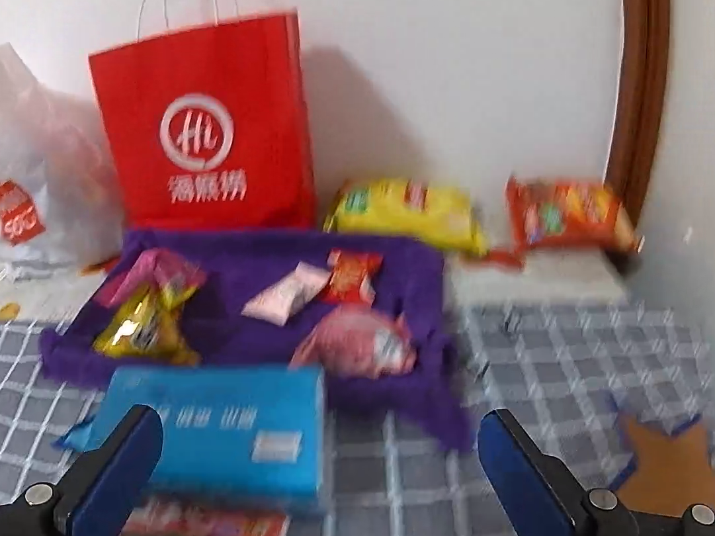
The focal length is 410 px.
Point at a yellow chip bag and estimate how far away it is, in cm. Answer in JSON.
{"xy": [405, 212], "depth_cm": 46.1}
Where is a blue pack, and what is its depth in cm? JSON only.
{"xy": [219, 430], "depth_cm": 22.8}
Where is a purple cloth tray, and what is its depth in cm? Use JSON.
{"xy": [411, 271], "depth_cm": 39.3}
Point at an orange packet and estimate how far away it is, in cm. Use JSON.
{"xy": [563, 218], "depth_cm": 44.7}
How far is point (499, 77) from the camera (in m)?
0.442
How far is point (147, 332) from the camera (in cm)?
30.3
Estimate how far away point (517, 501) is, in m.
0.080
